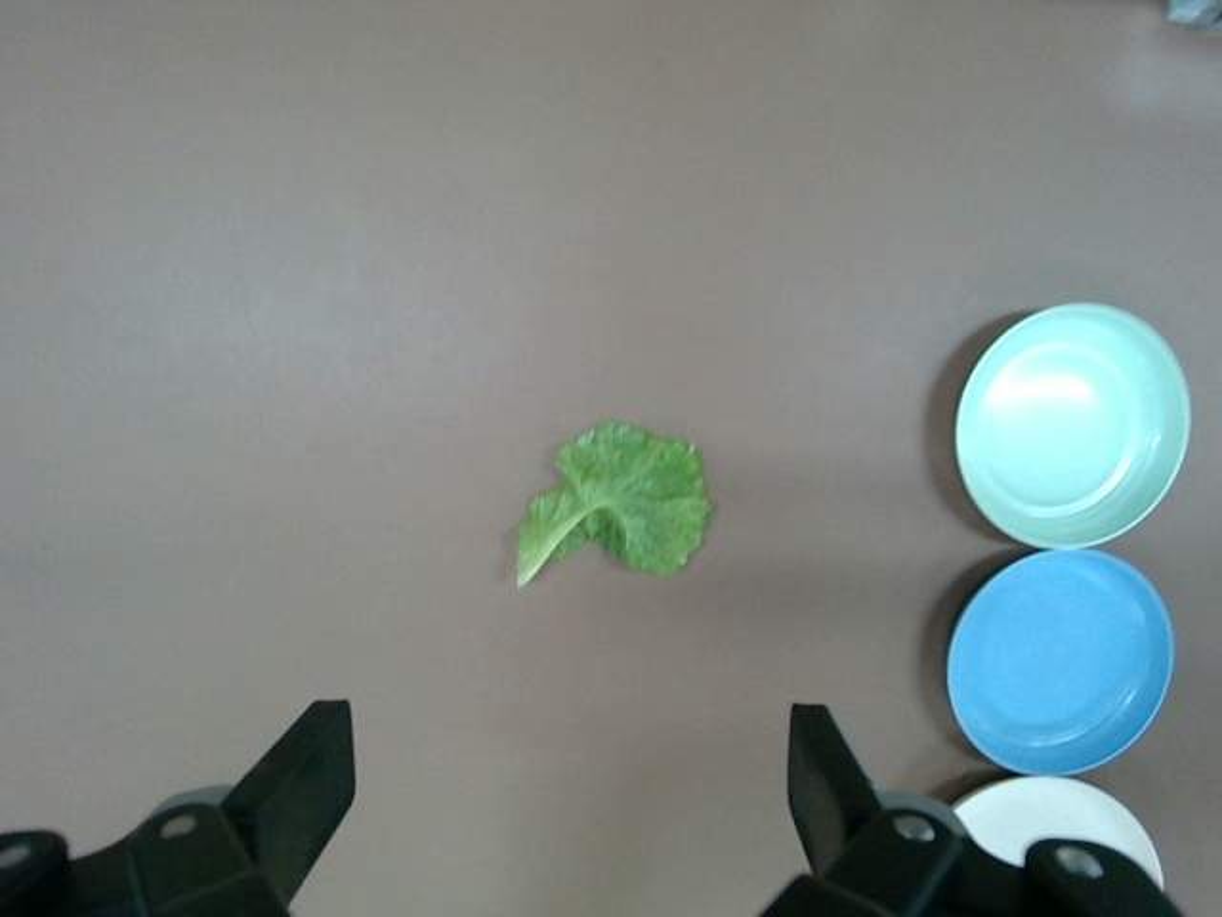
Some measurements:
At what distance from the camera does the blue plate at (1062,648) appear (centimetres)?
63.6 centimetres

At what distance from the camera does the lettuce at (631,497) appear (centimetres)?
59.6 centimetres

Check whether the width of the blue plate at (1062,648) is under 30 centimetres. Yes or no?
yes

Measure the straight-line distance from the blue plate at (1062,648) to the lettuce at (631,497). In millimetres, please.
400 millimetres

